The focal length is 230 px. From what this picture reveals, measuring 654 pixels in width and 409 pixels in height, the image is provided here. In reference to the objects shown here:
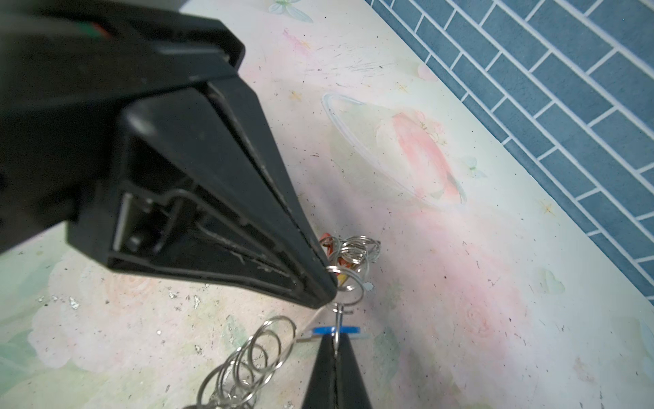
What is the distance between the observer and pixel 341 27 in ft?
1.582

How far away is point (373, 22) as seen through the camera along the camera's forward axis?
0.527 metres

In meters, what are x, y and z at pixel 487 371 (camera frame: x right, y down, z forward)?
(0.170, 0.163, 0.254)

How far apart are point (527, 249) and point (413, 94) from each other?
315mm

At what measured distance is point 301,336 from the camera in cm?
22.1

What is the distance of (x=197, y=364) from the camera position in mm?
193

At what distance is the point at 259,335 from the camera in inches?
8.35

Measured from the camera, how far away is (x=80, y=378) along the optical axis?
173 millimetres

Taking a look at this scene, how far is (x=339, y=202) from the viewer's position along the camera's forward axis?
29.8 centimetres

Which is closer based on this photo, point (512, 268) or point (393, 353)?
point (393, 353)

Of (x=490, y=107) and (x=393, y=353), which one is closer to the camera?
(x=393, y=353)

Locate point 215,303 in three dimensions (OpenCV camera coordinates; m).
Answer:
(-0.110, 0.079, 0.215)

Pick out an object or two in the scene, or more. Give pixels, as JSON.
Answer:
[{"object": "blue tag", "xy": [324, 330]}]

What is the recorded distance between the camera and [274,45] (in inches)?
15.76

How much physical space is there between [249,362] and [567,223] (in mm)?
533

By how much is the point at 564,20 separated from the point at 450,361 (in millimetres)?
491

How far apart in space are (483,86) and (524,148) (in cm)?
14.3

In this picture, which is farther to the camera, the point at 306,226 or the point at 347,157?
the point at 347,157
